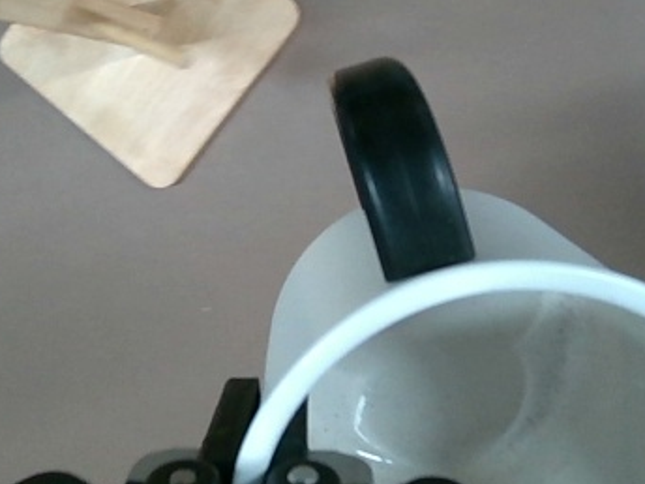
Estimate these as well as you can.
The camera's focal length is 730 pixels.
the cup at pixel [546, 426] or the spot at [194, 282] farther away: The spot at [194, 282]
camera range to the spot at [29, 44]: 19.6 inches
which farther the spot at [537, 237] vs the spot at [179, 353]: The spot at [179, 353]
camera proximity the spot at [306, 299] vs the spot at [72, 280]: The spot at [306, 299]
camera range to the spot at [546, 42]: 18.3 inches
